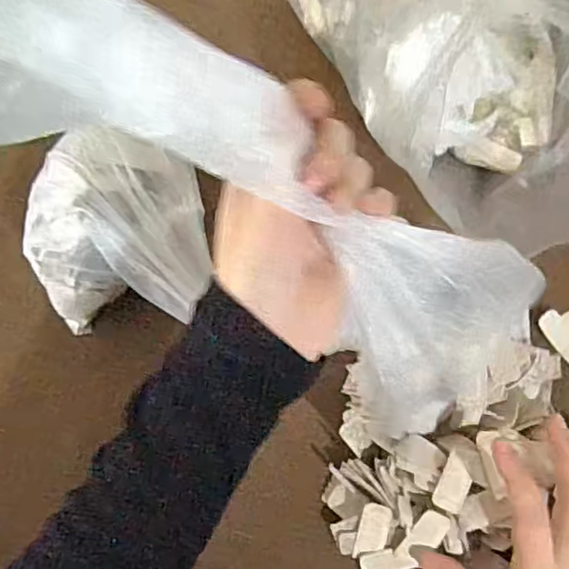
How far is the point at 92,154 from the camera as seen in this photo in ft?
1.350

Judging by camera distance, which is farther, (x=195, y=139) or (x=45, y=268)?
(x=45, y=268)

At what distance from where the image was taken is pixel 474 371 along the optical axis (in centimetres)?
34.8

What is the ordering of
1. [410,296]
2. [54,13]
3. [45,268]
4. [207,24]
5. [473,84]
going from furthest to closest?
[207,24], [45,268], [473,84], [410,296], [54,13]

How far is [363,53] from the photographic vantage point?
41.4 centimetres

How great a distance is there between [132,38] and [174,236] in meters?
0.146

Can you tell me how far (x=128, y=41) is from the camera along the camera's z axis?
267mm

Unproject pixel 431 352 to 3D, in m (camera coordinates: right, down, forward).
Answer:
(0.080, 0.037, 0.331)

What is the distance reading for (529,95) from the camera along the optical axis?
416 mm

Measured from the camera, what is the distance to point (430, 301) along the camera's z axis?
0.322 m

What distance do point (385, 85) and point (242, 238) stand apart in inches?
6.39

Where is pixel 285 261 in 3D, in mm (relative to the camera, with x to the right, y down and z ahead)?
(1, -9, 288)

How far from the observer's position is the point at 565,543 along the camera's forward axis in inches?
12.49

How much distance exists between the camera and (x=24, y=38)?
273mm

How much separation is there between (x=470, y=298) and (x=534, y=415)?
0.300 ft

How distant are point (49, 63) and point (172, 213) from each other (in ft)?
0.434

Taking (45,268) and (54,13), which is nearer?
(54,13)

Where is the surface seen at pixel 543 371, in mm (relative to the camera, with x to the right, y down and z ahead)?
(168, 57, 390)

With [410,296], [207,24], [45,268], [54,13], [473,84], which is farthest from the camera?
[207,24]

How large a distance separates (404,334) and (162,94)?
16.0cm

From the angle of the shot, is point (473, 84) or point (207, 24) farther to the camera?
point (207, 24)

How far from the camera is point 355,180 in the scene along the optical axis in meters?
0.302

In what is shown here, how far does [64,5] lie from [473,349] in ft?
0.824
